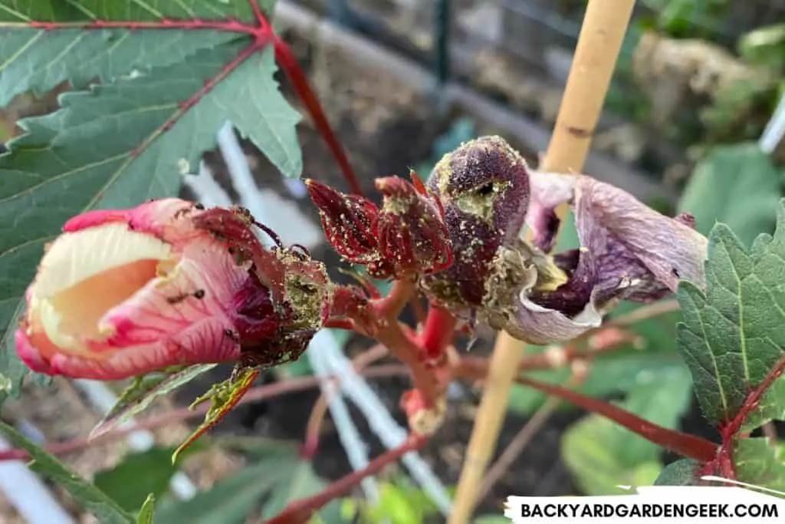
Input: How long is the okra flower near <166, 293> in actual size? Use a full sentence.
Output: Lengthwise, the okra flower near <166, 293> comes in at around 6 cm.
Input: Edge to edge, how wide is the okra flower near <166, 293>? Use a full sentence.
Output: To grasp the okra flower near <166, 293>, the gripper must open about 3 cm.
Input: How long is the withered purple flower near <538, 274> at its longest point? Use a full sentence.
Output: The estimate for the length of the withered purple flower near <538, 274> is 6 cm.
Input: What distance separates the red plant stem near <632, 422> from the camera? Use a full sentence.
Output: The distance between the lens and the red plant stem near <632, 422> is 30 cm.
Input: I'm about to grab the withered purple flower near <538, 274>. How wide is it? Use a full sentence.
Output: The real width of the withered purple flower near <538, 274> is roughly 4 cm.
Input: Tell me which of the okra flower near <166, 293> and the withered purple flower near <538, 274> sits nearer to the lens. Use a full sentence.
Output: Between the okra flower near <166, 293> and the withered purple flower near <538, 274>, the one that comes first in depth is the okra flower.
